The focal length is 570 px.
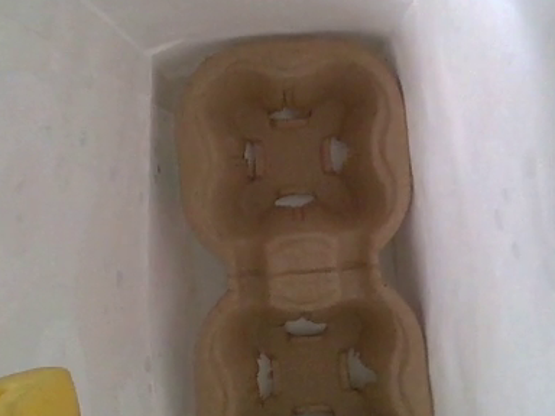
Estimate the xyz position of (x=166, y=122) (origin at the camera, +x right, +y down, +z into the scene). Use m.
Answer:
(-0.054, -0.042, 0.281)

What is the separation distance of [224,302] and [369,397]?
0.09 m

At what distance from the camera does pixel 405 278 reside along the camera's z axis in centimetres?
28.4

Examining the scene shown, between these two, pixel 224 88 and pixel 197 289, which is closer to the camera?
pixel 224 88

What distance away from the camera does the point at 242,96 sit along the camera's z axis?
270mm

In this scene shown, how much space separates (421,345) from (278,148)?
0.12 metres

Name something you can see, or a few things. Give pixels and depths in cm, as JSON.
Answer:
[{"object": "brown two-hole carrier", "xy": [298, 291], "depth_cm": 26.3}]

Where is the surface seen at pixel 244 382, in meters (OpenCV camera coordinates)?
(-0.015, 0.082, 0.275)

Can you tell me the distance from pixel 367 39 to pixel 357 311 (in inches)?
5.21

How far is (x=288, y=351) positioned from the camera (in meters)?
0.29

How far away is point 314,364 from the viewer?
0.29m

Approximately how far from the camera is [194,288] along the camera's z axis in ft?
0.96

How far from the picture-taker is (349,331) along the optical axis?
286 millimetres

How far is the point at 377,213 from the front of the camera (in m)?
0.27

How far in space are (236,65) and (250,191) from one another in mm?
61

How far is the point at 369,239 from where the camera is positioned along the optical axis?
0.27 metres

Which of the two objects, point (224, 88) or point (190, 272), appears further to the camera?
point (190, 272)
